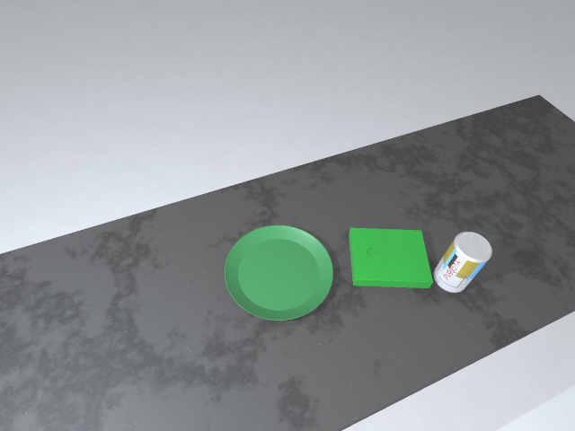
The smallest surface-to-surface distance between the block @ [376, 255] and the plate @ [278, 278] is 4.1 centimeters.
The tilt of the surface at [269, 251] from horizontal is 0 degrees.
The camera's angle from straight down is 38 degrees.
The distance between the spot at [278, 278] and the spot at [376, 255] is 20.3 centimeters.
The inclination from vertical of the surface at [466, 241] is 90 degrees.
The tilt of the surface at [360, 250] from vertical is 90 degrees.
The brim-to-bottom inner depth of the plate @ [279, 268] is 1.4 centimeters.
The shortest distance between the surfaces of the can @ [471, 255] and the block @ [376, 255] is 1.3 centimeters.
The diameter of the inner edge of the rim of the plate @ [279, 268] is 20.9 centimeters.
